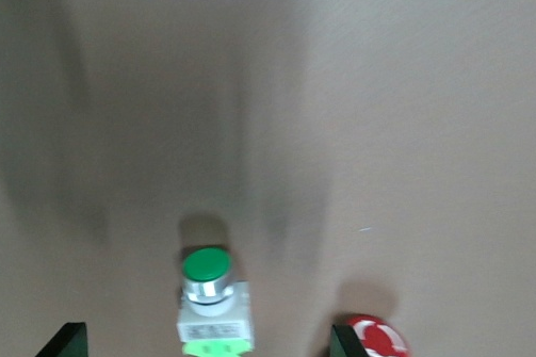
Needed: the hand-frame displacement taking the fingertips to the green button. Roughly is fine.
That's 0cm to the left, 2cm up and 3cm forward.
